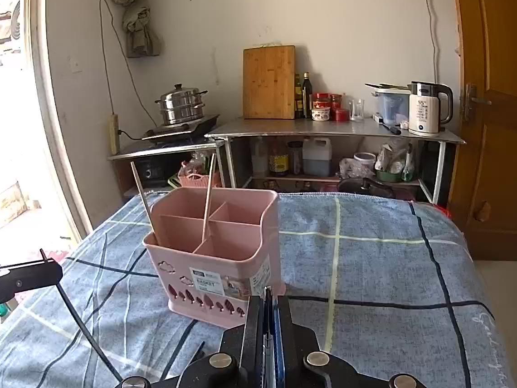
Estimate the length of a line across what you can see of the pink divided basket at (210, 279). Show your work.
Physical span: about 15.0 cm
Opposite edges: (153, 261), (279, 252)
Span in pixels = sqrt((279 - 153)^2 + (261 - 252)^2) = 126 px
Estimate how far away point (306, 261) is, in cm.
41.2
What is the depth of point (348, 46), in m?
1.23
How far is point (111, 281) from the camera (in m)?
0.41
